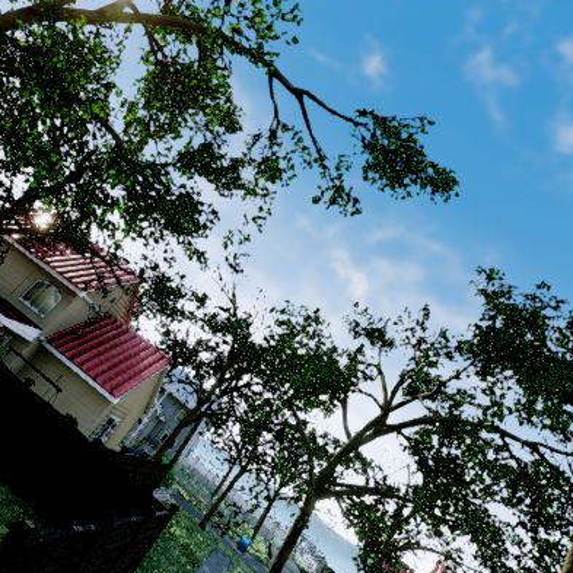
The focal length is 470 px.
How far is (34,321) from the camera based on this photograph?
2443 centimetres

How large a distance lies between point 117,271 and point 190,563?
1598 centimetres

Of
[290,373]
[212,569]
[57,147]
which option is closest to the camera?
[290,373]

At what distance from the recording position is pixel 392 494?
58.7ft

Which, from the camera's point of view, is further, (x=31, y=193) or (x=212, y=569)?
(x=212, y=569)

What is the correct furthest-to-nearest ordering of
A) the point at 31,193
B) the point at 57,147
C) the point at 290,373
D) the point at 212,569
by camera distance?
the point at 212,569 > the point at 31,193 > the point at 57,147 > the point at 290,373

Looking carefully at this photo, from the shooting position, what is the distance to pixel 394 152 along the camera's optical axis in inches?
853

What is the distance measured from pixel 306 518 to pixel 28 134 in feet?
47.1

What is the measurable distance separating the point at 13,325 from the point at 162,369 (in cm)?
839

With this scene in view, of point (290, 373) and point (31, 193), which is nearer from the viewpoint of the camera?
point (290, 373)

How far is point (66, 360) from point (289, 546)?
14.7 meters

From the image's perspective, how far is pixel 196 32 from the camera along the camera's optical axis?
64.7 feet

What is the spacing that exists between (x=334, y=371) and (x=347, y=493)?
4276 mm

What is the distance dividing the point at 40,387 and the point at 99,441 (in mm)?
12349

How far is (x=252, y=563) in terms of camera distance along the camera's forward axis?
3762 centimetres

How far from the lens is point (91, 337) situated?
26.3 m

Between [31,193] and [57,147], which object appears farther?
[31,193]

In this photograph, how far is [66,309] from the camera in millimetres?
24963

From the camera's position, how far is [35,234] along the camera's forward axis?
58.1 ft

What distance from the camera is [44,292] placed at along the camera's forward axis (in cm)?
2825

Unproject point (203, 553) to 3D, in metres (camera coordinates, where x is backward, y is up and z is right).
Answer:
(-26.89, -14.36, -4.59)

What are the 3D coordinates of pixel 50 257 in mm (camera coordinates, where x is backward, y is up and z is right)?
(-26045, 1749, -13495)

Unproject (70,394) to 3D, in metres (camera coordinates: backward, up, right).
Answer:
(-24.19, -5.42, -11.11)
